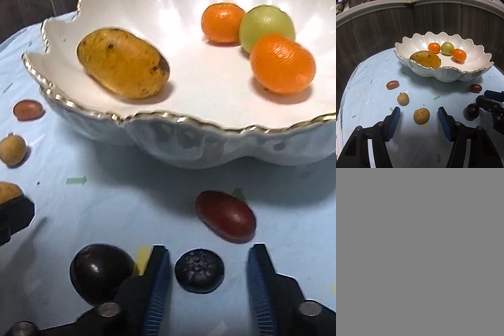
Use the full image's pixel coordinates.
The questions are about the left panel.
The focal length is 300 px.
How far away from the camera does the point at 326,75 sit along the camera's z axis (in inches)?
8.12

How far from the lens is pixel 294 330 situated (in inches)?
2.58

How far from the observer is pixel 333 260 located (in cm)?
11.9

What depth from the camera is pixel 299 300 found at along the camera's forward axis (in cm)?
7.6

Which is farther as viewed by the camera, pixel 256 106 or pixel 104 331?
pixel 256 106

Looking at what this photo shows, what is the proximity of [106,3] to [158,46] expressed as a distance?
69 mm

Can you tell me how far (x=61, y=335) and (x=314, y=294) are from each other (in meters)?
0.103

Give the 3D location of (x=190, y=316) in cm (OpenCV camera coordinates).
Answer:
(0.8, 6.4, 11.7)

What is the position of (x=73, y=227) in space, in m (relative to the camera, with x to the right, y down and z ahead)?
(-0.053, 0.033, 0.158)

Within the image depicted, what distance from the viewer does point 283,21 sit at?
0.200m

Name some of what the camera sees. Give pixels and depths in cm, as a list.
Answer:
- white scalloped bowl (252,147): 11.3 cm
- red date (226,215): 13.4 cm
- dark plum (100,272): 11.7 cm
- dark blueberry (199,270): 12.0 cm

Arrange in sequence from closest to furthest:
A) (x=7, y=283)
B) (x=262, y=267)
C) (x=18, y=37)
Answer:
(x=262, y=267)
(x=7, y=283)
(x=18, y=37)

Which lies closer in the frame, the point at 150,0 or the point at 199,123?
the point at 199,123

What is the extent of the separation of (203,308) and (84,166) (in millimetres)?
117

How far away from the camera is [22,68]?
1.012ft

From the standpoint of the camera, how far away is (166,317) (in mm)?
118

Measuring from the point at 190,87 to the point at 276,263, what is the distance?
14.5 centimetres

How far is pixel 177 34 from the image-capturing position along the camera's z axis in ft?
0.917
